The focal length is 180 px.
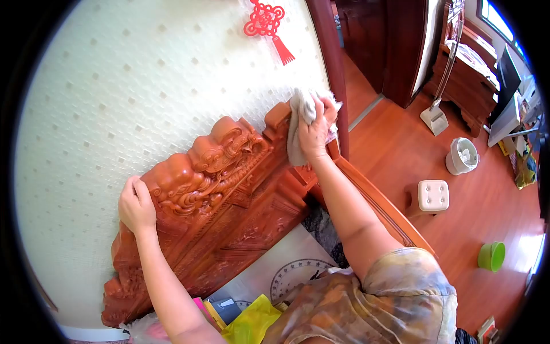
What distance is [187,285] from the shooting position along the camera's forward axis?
1.867ft

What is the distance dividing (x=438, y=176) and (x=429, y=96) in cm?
97.1

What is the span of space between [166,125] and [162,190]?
4.69 inches

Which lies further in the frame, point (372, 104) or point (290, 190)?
point (372, 104)

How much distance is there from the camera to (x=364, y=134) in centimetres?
130.9

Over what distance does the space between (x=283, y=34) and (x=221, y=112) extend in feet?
0.67

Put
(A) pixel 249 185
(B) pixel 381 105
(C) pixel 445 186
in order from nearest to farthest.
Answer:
(A) pixel 249 185, (C) pixel 445 186, (B) pixel 381 105

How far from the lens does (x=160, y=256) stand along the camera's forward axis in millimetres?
213

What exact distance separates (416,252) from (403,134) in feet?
4.61

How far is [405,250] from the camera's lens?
0.604ft

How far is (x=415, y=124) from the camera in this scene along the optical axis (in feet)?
3.96

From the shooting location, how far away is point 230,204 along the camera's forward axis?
16.11 inches

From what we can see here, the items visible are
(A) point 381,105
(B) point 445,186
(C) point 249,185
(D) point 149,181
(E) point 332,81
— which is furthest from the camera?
(A) point 381,105

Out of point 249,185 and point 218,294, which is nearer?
point 249,185

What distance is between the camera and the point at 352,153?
1.29 meters

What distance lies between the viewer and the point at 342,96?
52.9 cm

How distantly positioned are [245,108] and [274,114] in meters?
0.07

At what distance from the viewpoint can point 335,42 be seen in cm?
32.8

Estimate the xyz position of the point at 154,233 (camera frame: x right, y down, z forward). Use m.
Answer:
(-0.214, 0.090, 0.221)

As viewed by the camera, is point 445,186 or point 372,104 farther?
point 372,104

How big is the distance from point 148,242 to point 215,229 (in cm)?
23.1

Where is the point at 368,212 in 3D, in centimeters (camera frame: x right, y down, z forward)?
(15.5, 6.3, 29.3)

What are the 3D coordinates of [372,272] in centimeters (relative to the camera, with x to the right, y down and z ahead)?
(11.8, 12.5, 19.1)
